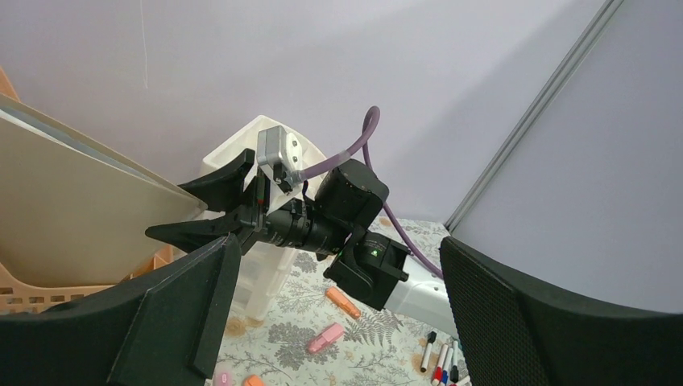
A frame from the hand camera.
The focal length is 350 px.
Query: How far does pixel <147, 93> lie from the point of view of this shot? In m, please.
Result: Roughly 0.65 m.
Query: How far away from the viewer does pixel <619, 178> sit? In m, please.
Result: Maybe 0.81 m.
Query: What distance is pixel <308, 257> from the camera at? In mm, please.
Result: It's 795 mm away.
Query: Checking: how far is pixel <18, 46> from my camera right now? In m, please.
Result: Roughly 0.55 m.
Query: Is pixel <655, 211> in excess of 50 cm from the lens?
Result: yes
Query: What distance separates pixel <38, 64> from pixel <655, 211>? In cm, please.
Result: Looks like 123 cm.
